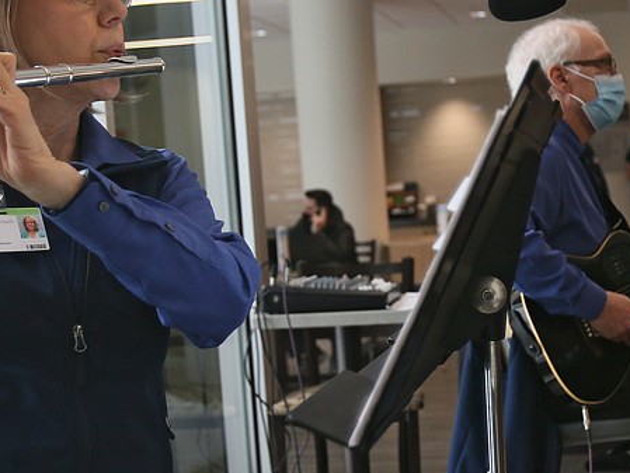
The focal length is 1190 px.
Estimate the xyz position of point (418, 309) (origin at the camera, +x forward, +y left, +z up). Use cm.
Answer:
(126, -11, -8)

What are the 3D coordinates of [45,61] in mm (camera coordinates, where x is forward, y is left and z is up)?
(1303, 282, 184)

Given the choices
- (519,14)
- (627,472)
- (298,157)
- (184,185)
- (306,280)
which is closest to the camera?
(184,185)

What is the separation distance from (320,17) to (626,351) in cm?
898

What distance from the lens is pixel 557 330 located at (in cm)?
277

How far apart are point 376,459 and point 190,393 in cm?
229

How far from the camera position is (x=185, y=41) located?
375 centimetres

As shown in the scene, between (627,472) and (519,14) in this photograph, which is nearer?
(519,14)

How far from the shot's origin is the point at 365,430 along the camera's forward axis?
123 centimetres

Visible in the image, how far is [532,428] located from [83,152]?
165 cm

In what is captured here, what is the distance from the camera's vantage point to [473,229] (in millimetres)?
1290

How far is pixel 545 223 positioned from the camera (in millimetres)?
2912

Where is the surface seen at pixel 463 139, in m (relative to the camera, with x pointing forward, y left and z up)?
(15.05, -1.89, 1.22)

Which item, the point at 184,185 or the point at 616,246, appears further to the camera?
the point at 616,246

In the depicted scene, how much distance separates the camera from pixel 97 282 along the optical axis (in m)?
1.25

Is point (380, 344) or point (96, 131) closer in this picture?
point (96, 131)

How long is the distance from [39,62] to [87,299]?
0.26 metres

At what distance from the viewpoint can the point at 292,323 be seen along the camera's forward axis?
12.4 feet

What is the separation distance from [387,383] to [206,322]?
20 cm

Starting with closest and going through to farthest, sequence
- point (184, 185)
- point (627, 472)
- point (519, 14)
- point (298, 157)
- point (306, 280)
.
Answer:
point (184, 185)
point (519, 14)
point (627, 472)
point (306, 280)
point (298, 157)

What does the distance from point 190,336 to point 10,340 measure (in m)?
0.19

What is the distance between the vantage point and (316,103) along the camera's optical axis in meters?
11.4

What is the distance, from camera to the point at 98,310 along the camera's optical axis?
124 cm
